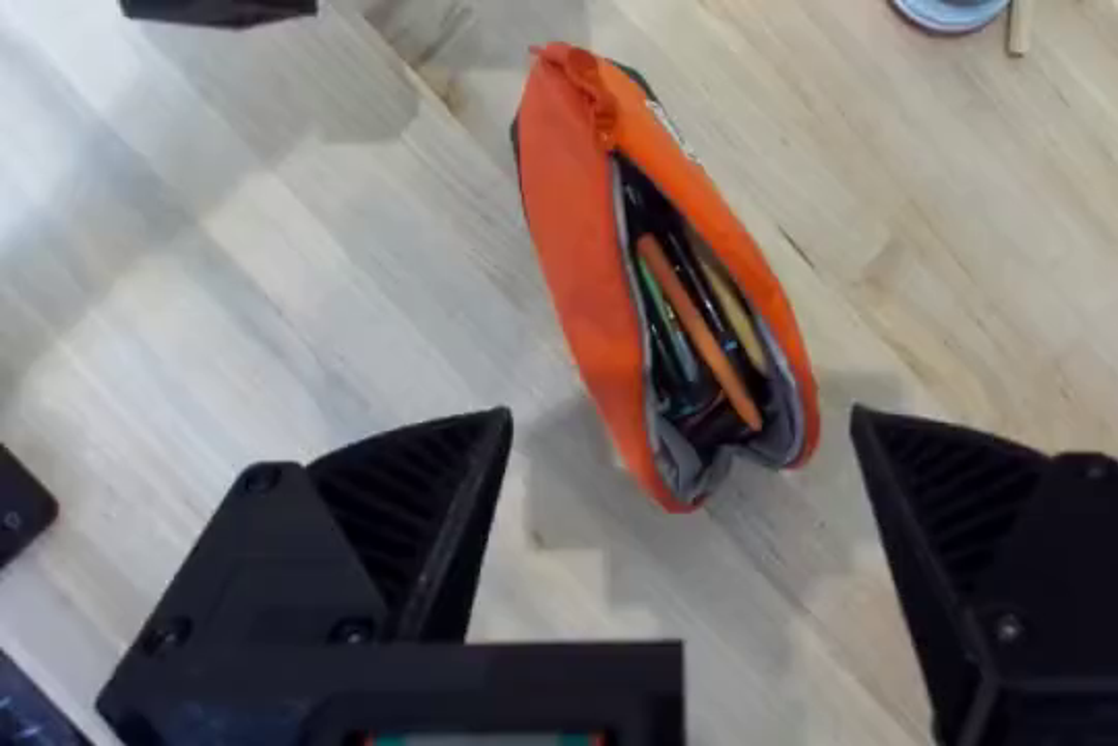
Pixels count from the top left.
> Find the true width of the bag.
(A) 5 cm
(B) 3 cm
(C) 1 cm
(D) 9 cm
(D)
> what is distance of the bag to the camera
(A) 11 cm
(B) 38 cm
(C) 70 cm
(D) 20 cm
(B)
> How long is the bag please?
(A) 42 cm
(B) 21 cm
(B)
